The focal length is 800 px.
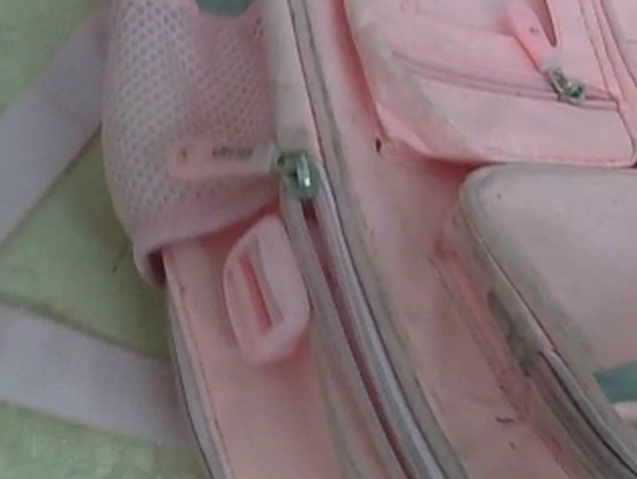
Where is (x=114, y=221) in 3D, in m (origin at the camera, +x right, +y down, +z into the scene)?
(-0.066, -0.006, 0.271)

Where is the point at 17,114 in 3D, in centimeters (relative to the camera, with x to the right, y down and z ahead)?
(-9.5, -4.0, 27.0)

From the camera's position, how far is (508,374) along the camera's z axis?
18.6 centimetres

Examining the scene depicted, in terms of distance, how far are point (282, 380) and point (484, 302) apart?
69 mm

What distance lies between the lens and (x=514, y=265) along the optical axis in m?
0.19

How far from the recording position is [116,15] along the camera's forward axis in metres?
0.25

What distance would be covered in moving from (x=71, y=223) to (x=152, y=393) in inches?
2.36

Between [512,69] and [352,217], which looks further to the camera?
[512,69]

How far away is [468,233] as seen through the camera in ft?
0.67

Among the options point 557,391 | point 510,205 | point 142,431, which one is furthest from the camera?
point 142,431

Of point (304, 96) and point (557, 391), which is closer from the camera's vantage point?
point (557, 391)

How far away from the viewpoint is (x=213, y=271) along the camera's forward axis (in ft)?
0.79

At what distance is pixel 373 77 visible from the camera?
233mm

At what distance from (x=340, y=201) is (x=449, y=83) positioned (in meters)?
0.06

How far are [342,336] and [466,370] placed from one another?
0.03 metres

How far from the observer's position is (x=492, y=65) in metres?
0.26

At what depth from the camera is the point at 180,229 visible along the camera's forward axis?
23.5cm

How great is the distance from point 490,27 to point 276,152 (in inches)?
3.79

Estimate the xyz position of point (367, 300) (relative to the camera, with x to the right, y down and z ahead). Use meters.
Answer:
(0.013, 0.016, 0.205)

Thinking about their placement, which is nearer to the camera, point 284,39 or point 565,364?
point 565,364

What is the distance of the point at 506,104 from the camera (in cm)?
25.0

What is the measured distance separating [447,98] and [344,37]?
0.117ft

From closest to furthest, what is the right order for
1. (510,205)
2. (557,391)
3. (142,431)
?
1. (557,391)
2. (510,205)
3. (142,431)
